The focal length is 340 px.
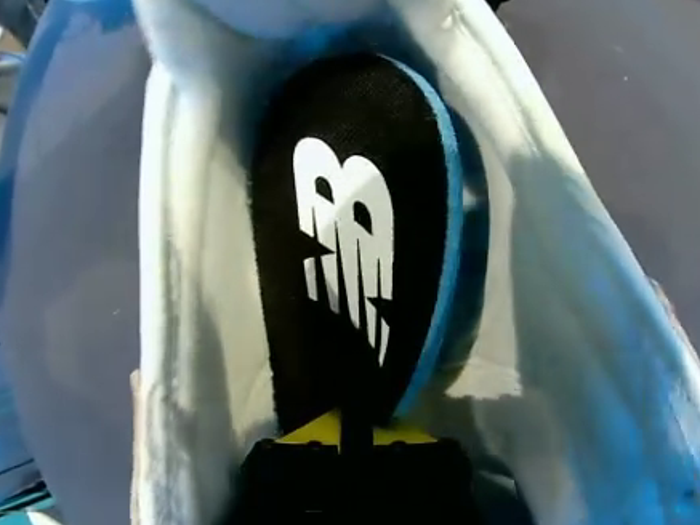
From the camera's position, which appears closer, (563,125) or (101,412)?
(563,125)

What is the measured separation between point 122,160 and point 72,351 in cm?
13.2

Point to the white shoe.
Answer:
(199, 324)

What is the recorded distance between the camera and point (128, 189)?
163 mm

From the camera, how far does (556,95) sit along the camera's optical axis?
12.6 cm

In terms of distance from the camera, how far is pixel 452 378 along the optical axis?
0.130 metres

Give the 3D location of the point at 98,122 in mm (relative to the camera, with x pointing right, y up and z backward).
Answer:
(-179, 103, -176)

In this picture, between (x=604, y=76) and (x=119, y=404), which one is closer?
(x=604, y=76)

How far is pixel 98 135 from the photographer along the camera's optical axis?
0.572ft

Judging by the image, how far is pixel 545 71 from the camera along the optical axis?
0.128m

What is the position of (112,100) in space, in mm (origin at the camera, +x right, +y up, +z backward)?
(-167, 118, -175)

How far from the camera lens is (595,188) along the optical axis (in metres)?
0.121

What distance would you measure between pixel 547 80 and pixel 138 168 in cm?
22.3

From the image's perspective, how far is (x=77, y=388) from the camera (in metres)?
0.165

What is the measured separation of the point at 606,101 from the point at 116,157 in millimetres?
281

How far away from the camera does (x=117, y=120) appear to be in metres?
0.171

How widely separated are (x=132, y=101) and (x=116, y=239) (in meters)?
0.093
